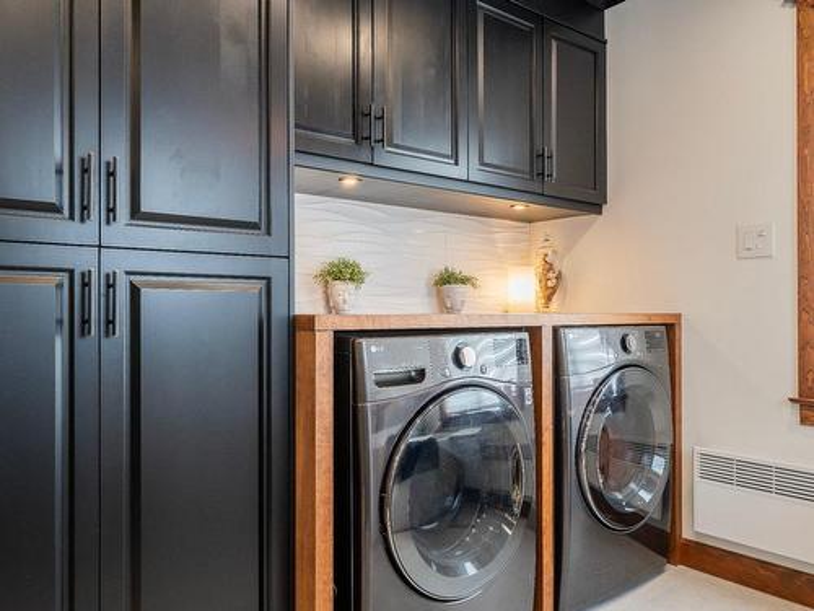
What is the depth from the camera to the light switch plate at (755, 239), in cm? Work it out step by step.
Edge pixels: (736, 241), (774, 241)
True size across the view ≈ 14.4 cm
Apparent size = 774 − 736 = 38 px
Focal length ≈ 640 px
Distance from the camera = focal length × true size / apparent size = 640 × 14.4 / 38 = 242.5 cm
